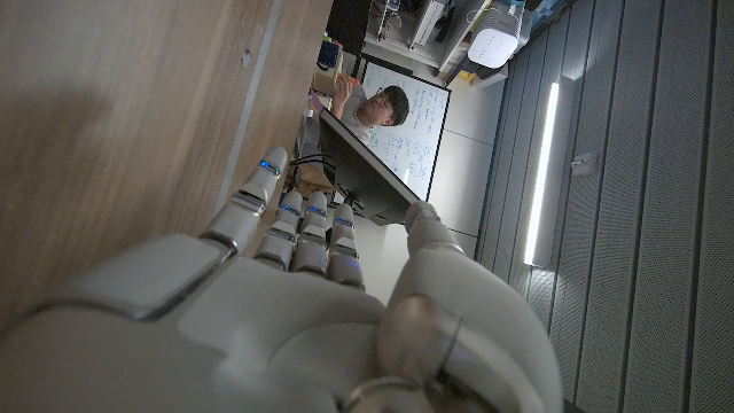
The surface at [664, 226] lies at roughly 111 centimeters from the camera.
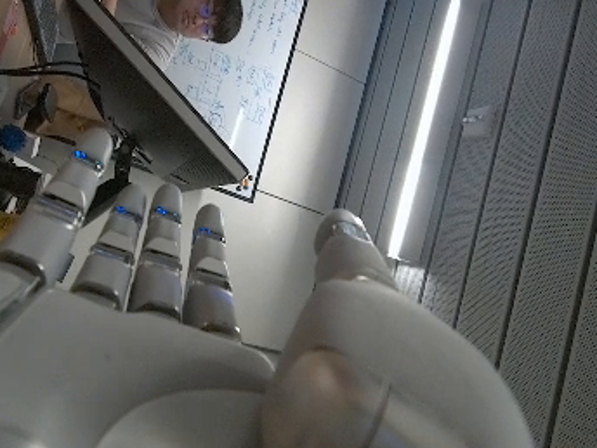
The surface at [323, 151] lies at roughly 252 centimeters from the camera.
